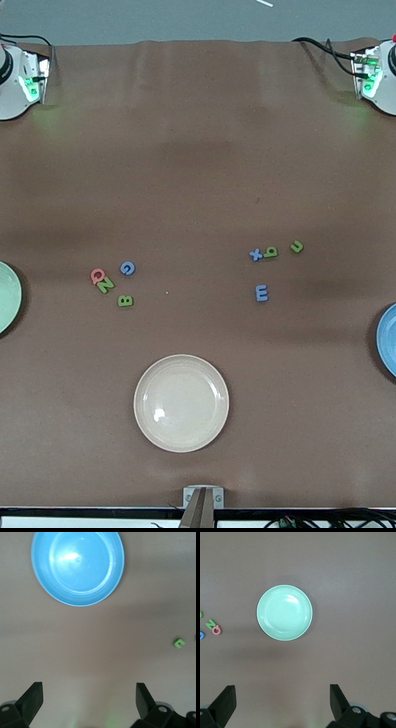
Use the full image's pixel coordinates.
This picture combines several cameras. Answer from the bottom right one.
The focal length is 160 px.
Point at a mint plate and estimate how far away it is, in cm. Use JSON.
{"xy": [284, 612], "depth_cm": 58.7}
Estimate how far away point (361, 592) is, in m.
0.573
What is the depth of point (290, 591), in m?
0.570
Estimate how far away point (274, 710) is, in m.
0.658
